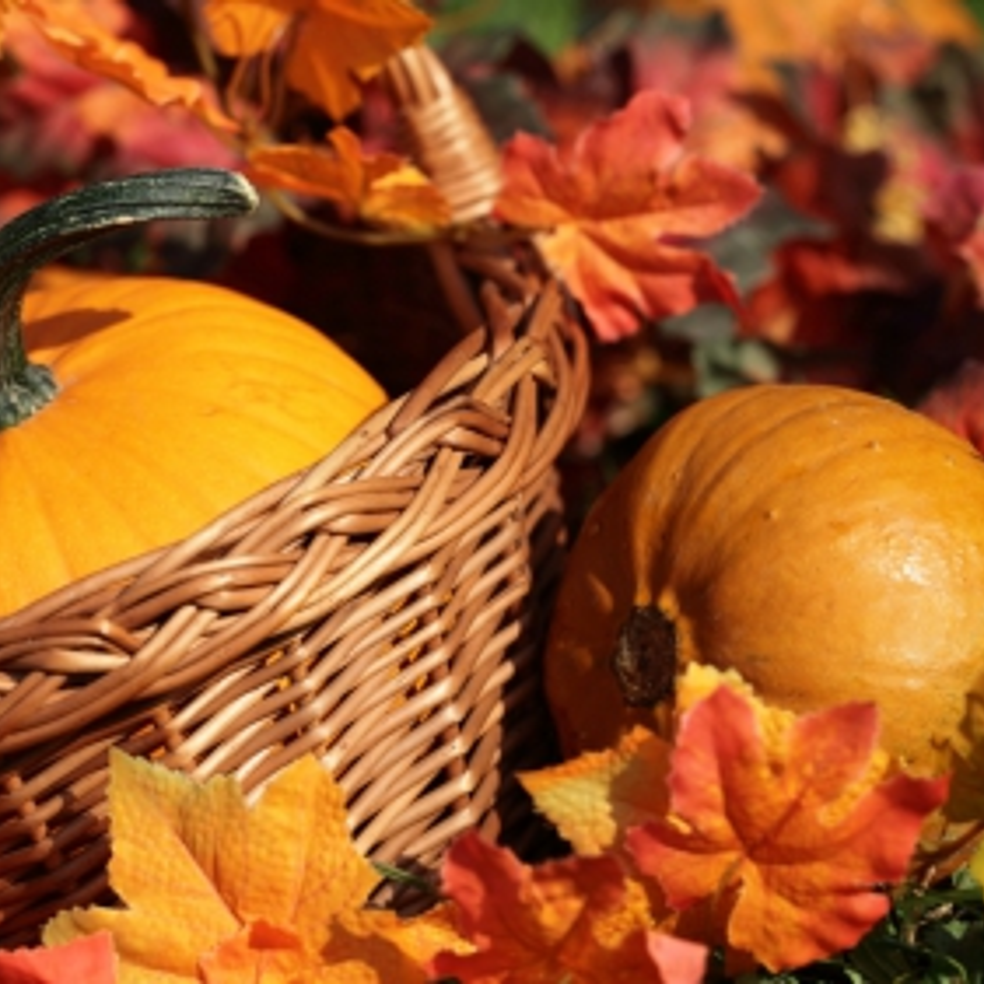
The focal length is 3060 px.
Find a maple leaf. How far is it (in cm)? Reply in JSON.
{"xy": [243, 884], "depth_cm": 75.3}
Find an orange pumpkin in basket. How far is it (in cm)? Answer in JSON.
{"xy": [19, 446], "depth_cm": 84.7}
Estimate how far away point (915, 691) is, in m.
0.782
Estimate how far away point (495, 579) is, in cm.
84.7
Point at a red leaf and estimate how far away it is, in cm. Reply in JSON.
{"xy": [628, 211], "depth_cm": 92.1}
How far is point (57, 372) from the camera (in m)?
0.890
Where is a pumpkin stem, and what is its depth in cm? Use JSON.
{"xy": [33, 246], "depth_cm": 82.4}
